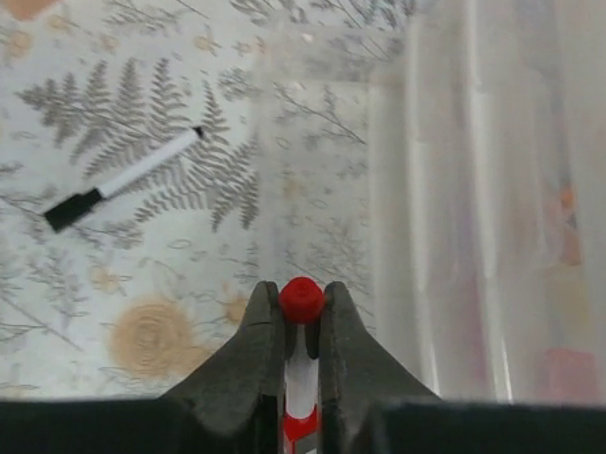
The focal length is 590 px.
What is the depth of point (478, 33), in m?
0.263
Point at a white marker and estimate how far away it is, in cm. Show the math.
Pixel: (78, 205)
Edges: (49, 224), (201, 128)
Size in the image = √((201 − 49)² + (224 − 128)²) = 180 px
Physical size ≈ 10.3 cm
Depth = focal length × physical size / size in the image = 590 × 10.3 / 180 = 33.8 cm
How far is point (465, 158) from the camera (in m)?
0.262
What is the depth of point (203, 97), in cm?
37.2
